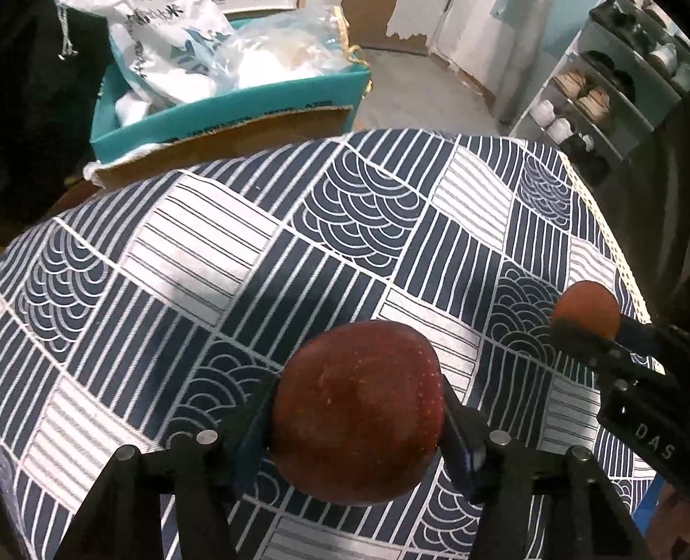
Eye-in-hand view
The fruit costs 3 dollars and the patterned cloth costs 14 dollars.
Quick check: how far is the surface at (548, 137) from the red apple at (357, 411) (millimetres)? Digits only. 1126
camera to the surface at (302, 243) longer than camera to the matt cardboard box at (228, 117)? No.
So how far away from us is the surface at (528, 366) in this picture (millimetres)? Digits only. 175
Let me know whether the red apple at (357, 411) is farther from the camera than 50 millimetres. Yes.
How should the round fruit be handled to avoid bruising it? Grip it gently and evenly.
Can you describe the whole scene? A surface covered with a navy and white patterned cloth fills most of the view, with black gripper parts at the bottom and right. Behind it is an open box with plastic bags inside. A rack of shoes stands in the background.
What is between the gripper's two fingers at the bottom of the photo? A round, dark red fruit.
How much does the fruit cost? The fruit costs 3 dollars.
